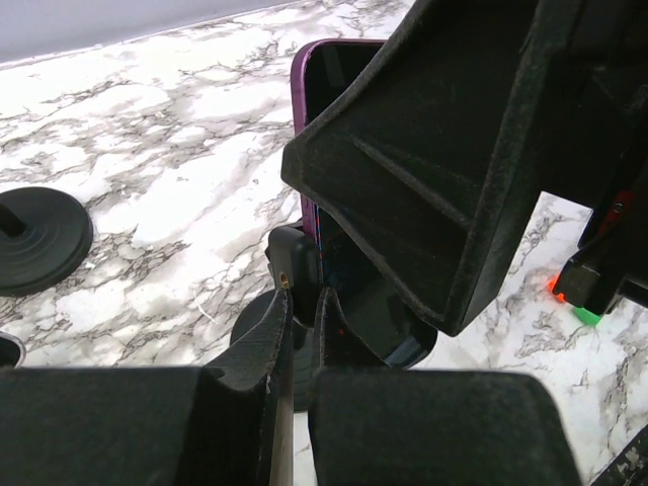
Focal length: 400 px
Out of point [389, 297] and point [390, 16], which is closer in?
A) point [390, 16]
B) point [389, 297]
B
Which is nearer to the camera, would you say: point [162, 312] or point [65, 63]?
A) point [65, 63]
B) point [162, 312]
B
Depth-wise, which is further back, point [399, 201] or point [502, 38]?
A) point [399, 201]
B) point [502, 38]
A
